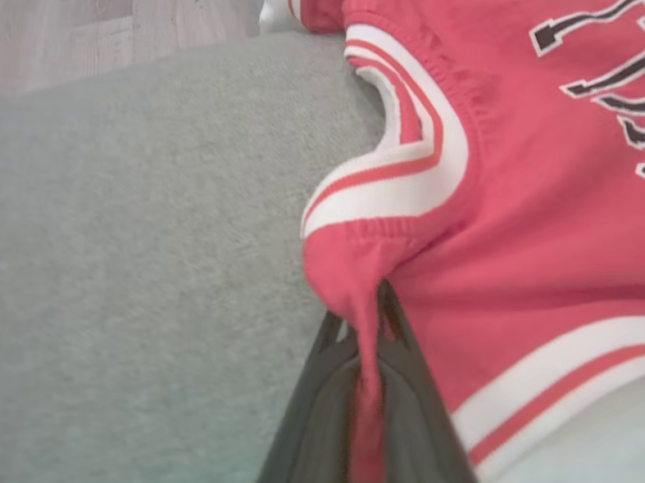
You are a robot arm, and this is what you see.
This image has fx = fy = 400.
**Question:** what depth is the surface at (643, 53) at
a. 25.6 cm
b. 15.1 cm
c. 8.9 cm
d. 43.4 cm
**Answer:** b. 15.1 cm

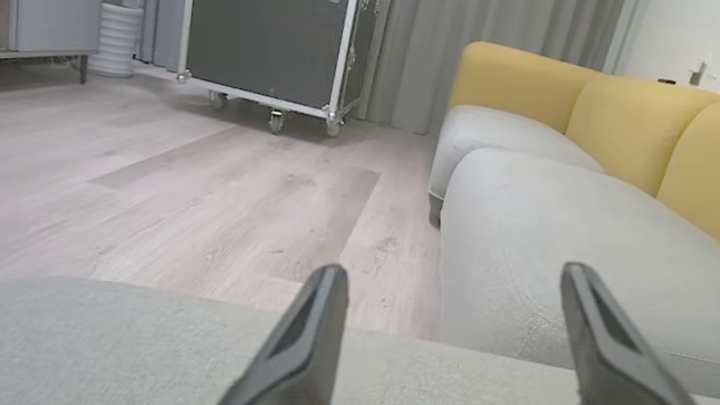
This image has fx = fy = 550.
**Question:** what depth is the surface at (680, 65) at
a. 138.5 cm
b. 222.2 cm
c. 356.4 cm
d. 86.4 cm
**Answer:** b. 222.2 cm

